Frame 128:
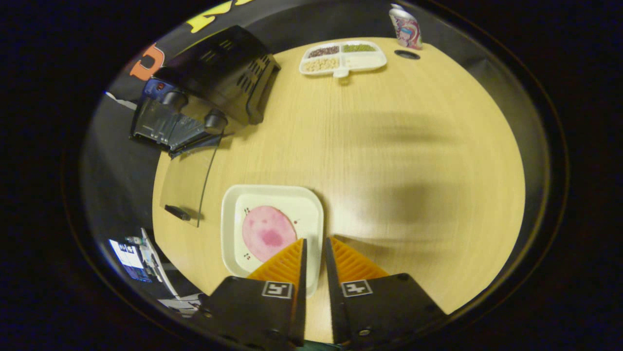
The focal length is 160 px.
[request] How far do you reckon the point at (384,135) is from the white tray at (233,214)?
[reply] 0.227 meters.
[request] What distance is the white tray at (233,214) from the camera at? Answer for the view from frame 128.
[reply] 0.198 meters.
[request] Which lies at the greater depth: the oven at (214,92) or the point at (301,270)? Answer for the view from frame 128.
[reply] The oven at (214,92).
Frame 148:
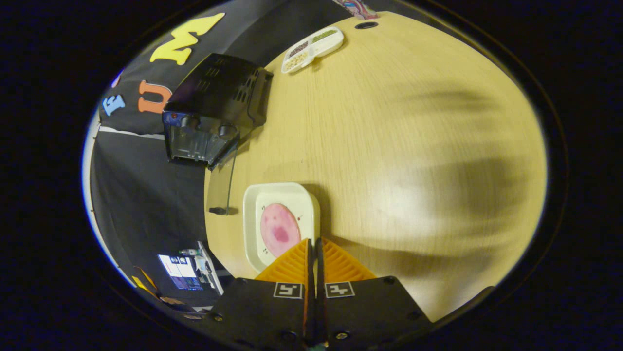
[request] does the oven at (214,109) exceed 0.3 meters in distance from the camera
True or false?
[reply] False.
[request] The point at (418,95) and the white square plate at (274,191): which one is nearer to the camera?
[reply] The point at (418,95).
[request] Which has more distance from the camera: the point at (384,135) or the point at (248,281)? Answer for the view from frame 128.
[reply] The point at (384,135).
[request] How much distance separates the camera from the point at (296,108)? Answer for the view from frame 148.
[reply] 0.220 meters.
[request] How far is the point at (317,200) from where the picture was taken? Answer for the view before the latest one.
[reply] 0.151 meters.
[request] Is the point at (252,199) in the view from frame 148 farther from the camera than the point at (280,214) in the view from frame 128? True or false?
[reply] True.
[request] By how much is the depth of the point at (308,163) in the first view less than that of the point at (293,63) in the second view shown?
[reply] 0.047 meters.
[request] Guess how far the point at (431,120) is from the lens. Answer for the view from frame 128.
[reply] 0.138 meters.
